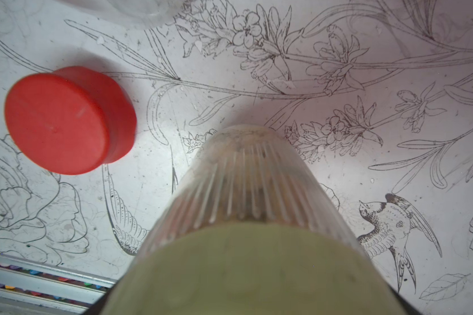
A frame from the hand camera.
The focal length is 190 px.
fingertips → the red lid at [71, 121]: 5.3 inches
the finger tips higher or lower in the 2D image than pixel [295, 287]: higher
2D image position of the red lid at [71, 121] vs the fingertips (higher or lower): higher
